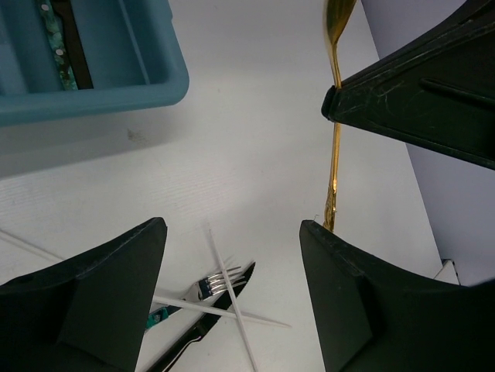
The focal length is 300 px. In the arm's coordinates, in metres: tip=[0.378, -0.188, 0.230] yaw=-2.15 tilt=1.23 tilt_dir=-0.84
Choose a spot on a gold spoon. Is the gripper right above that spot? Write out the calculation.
Gold spoon: at (332, 27)
Spot straight below the gripper: (120, 248)
Gap right in the picture ≈ -0.002 m
Gap up in the picture ≈ 0.067 m
Picture right, in the arm's axes = (cos(yaw), sin(yaw)) = (cos(-2.15), sin(-2.15)) = (-0.547, -0.837)
Picture up, in the arm's axes = (-sin(yaw), cos(yaw)) = (0.837, -0.547)
Move = gap right × picture right + gap up × picture up = -0.002 × (-0.547, -0.837) + 0.067 × (0.837, -0.547) = (0.057, -0.035) m
New position = tip + move = (0.378, -0.188) + (0.057, -0.035) = (0.435, -0.223) m
Length of the move = √(0.057² + (-0.035)²) = 0.067 m
Lined up (within 0.02 m)? 0.067 ≥ 0.02, so no
